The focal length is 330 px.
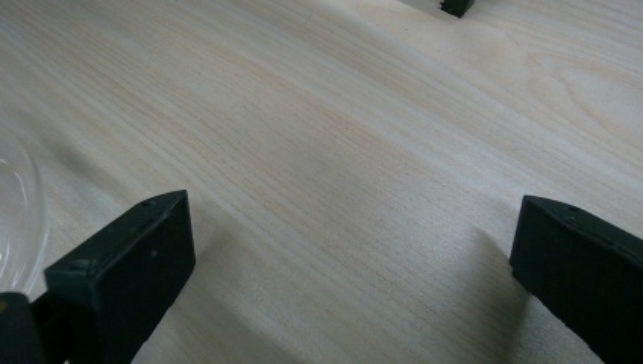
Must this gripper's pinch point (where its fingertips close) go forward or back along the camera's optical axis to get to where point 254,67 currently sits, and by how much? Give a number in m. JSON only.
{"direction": "forward", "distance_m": 0.020}

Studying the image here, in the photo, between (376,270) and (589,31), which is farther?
(589,31)

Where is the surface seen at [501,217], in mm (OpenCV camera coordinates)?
(58, 12, 105)

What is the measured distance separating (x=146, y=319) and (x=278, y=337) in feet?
0.13

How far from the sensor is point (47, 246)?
0.328 ft

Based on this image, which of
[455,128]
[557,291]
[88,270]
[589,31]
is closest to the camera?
[88,270]

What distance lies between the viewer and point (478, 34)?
0.14 m

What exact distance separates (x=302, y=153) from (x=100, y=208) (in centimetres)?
6.8

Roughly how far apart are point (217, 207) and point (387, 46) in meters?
0.10

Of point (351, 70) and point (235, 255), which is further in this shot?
point (351, 70)

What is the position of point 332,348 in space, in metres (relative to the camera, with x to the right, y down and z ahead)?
(0.003, 0.045, 0.089)

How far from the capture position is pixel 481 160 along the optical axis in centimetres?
11.5

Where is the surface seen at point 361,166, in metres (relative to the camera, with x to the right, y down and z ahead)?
(0.014, -0.005, 0.113)

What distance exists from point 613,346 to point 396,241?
52 mm

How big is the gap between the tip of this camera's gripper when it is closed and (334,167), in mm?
12

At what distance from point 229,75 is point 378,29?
2.63 inches

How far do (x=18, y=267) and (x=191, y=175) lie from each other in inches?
2.17

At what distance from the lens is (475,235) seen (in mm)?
103

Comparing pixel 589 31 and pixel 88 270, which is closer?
pixel 88 270

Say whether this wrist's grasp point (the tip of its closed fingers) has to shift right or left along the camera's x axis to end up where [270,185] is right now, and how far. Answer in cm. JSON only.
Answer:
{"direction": "left", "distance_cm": 2.5}

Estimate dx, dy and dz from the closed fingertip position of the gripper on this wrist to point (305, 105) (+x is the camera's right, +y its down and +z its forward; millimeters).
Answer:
(-15, -35, 12)

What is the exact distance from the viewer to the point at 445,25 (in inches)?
5.68

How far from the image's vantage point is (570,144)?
4.64 inches

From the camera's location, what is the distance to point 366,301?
3.70 inches

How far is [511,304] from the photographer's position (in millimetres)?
94

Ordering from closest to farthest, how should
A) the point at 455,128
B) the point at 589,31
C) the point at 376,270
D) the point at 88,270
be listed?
the point at 88,270 < the point at 376,270 < the point at 455,128 < the point at 589,31

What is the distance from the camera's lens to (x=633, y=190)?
0.360 feet
